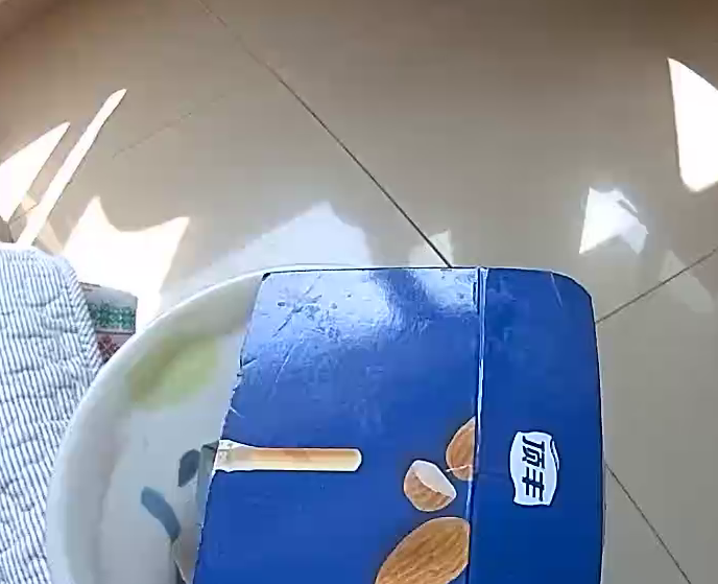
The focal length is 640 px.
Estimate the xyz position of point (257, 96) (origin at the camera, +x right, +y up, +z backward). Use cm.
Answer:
(-14.3, 28.1, -88.1)

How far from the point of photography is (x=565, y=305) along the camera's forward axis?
115mm

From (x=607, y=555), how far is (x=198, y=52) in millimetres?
937

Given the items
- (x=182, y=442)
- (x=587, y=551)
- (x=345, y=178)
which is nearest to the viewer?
(x=587, y=551)

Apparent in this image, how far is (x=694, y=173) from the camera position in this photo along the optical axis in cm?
67.3

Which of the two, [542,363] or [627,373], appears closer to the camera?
[542,363]

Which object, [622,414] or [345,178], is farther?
[345,178]

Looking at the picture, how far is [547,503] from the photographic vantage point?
95 millimetres

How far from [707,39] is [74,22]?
47.17 inches

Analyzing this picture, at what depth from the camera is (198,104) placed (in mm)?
902

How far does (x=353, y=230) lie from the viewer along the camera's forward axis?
696mm

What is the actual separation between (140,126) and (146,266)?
291 millimetres

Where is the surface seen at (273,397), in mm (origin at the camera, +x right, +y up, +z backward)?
(-15, -19, -114)

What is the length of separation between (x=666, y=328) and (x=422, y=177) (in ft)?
1.038

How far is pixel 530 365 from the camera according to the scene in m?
0.109

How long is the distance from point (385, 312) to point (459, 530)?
0.142 feet

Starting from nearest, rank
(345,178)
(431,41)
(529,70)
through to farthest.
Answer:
(345,178) < (529,70) < (431,41)

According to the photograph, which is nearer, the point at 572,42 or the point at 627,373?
the point at 627,373

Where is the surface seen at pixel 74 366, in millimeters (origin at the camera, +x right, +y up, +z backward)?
(-165, -37, -347)

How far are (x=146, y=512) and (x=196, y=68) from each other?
0.854 metres

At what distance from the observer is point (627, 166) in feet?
2.269

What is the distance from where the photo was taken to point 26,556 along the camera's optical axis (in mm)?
248

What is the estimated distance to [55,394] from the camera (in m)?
0.322
